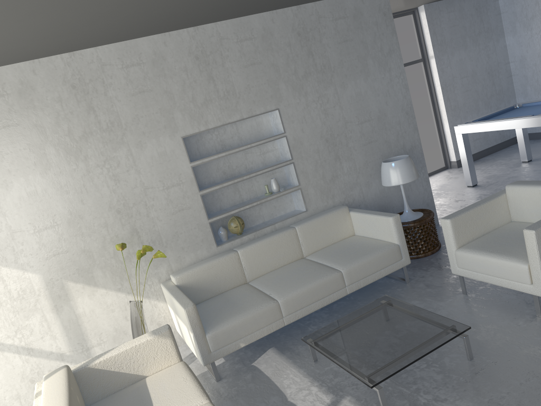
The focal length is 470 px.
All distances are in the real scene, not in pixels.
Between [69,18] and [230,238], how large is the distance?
220 cm

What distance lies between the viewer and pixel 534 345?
2676mm

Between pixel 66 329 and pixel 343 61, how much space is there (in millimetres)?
3356

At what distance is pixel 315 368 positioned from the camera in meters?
3.08

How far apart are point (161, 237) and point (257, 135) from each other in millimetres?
1309

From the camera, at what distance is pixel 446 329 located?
108 inches

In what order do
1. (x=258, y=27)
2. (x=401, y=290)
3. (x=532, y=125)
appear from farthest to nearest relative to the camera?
(x=532, y=125) → (x=258, y=27) → (x=401, y=290)

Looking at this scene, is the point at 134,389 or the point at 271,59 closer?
the point at 134,389

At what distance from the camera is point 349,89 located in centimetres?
451

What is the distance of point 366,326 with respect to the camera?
3.03m

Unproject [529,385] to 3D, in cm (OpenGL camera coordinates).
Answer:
(132, -93, -239)

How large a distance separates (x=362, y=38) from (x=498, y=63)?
4171mm

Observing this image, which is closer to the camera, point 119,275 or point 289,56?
point 119,275

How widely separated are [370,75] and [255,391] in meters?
3.12

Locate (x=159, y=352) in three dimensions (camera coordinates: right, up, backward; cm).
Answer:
(-68, -92, -287)

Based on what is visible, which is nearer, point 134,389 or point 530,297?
point 134,389

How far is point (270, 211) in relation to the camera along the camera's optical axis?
4487 mm

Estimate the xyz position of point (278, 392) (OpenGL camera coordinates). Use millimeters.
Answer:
(48, -1189, -2942)

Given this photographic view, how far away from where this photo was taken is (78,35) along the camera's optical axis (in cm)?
310

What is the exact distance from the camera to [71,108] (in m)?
3.52

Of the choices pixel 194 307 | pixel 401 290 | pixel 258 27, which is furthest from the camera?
pixel 258 27

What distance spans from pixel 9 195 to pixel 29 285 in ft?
2.24

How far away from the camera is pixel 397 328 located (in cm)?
291
